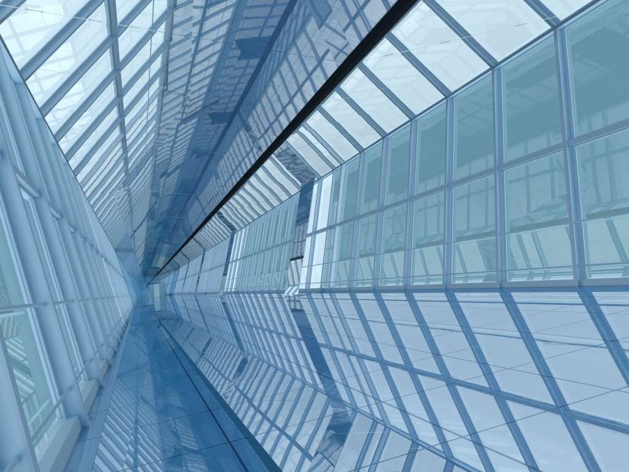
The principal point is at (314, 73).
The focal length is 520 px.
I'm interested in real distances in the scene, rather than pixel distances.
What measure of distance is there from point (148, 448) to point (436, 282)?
35.0 metres

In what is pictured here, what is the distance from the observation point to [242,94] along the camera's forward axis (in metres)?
8.83

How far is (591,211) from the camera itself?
141 feet

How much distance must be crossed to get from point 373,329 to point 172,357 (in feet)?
9.43

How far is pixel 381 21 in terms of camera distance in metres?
6.66

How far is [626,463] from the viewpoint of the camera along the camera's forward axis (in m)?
2.03

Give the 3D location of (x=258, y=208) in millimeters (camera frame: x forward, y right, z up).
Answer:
(27169, -2936, -7038)

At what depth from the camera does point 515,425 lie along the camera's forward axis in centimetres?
261

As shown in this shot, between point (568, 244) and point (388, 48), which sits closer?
point (388, 48)

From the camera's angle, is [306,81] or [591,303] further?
[306,81]

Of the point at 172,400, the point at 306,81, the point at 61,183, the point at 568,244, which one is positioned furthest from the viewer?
the point at 568,244

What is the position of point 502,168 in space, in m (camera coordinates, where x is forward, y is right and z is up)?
(10.67, 3.85, -1.94)

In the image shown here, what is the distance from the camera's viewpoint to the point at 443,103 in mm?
13963

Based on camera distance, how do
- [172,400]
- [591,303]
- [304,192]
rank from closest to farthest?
[172,400]
[591,303]
[304,192]

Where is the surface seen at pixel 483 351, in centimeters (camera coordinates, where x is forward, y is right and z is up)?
(445, 144, -238)

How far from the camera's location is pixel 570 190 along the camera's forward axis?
8664 mm

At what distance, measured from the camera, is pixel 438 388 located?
139 inches

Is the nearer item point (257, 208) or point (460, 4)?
point (460, 4)

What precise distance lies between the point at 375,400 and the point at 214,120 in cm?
720

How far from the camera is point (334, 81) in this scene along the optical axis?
865cm

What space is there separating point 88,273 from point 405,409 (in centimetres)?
818

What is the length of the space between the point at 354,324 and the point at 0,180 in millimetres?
5406

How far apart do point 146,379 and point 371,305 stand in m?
5.68
